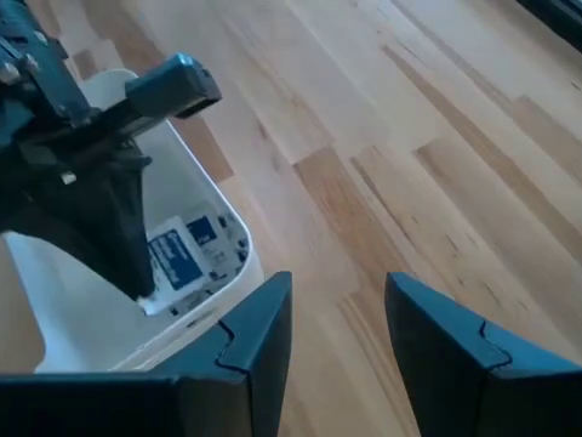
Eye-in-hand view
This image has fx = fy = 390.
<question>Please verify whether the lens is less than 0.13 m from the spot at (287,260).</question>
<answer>no</answer>
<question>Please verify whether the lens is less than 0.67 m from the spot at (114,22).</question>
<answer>yes</answer>
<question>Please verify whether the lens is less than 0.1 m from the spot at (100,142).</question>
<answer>no</answer>
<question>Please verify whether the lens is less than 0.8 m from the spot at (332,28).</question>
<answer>yes</answer>
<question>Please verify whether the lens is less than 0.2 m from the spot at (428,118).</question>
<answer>no</answer>
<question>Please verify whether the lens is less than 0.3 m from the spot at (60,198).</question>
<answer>yes</answer>
